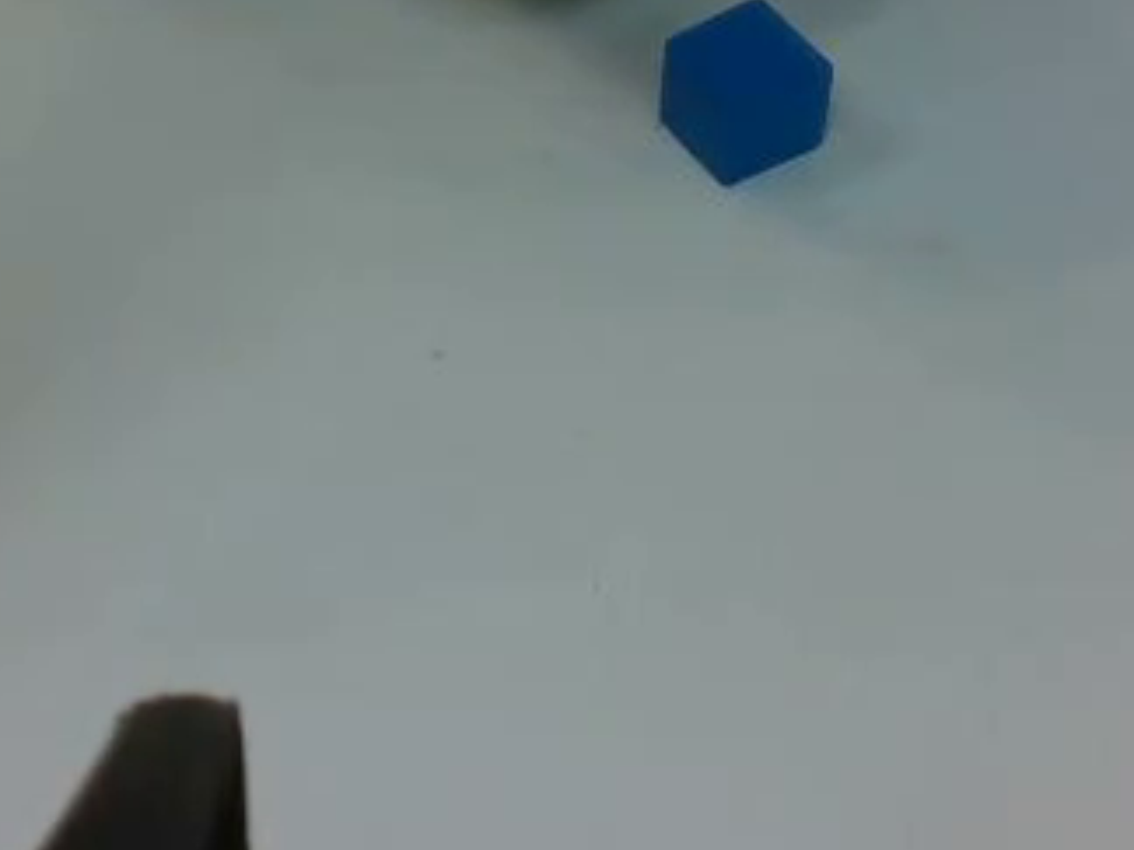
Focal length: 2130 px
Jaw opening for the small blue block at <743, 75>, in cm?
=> roughly 4.2 cm
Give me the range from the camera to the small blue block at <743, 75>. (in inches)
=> Its depth is about 20.1 in.
